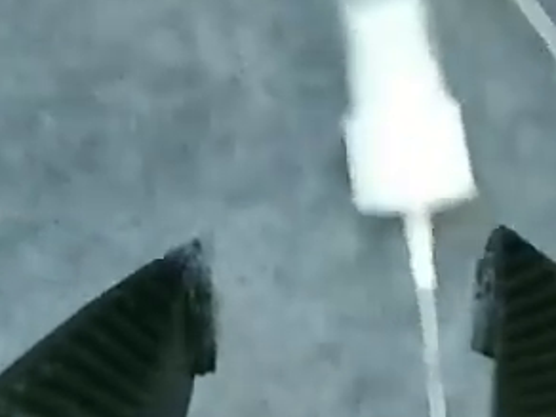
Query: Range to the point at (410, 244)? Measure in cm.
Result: Somewhere near 17.5 cm.
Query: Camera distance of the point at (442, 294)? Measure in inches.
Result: Roughly 7.0 in.
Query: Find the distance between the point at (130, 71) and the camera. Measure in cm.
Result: I'd say 17.4 cm.
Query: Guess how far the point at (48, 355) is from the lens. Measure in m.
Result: That's 0.105 m.
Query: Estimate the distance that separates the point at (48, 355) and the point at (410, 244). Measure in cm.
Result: Just about 8.9 cm.
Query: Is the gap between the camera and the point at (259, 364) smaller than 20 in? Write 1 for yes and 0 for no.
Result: 1
